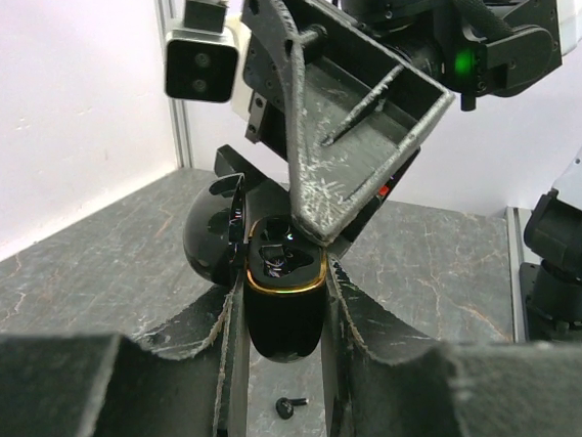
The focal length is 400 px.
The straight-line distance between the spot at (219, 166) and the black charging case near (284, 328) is 15 centimeters.
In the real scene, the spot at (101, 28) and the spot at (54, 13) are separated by 9 centimeters, point to point.
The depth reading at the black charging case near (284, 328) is 12 centimeters.
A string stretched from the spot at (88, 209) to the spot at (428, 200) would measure 66 centimeters.
